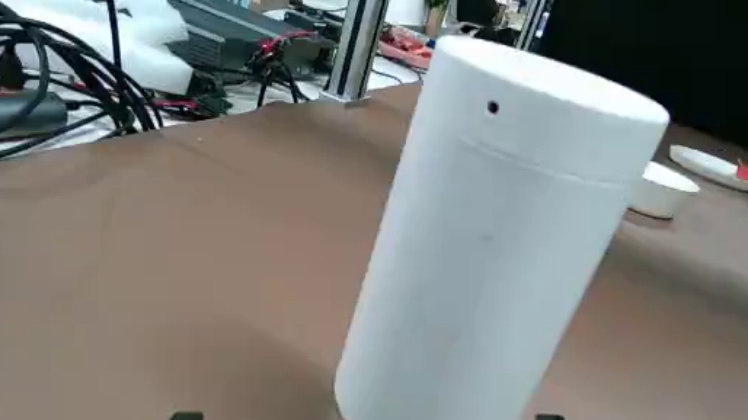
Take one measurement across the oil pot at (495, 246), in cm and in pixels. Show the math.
Real size ≈ 5.5 cm
Edge pixels: (362, 290), (549, 362)
Size in the image = √((549 - 362)² + (362 - 290)²) = 200 px
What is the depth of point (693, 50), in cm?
156.5
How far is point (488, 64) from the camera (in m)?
0.123
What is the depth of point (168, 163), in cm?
45.6
